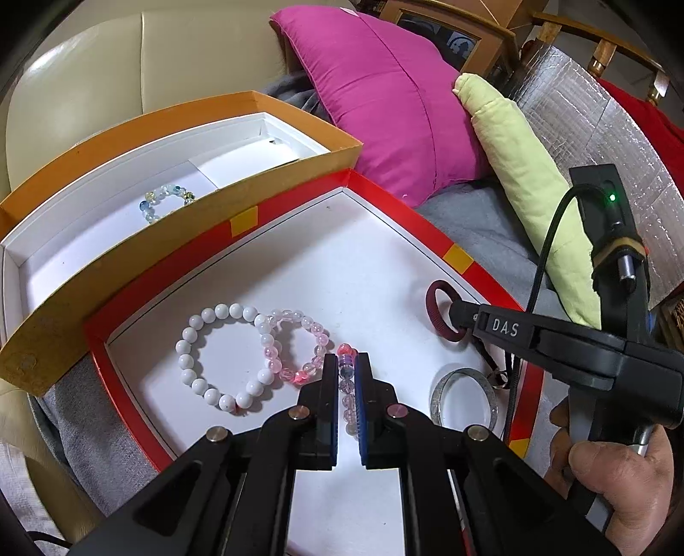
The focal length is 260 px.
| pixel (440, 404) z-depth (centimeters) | 15.7 |
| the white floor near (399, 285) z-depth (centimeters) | 20.8 |
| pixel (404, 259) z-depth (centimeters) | 22.8 |
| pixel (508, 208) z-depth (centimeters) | 35.2 |
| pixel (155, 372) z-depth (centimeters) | 12.1 |
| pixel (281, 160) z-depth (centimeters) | 24.9 |
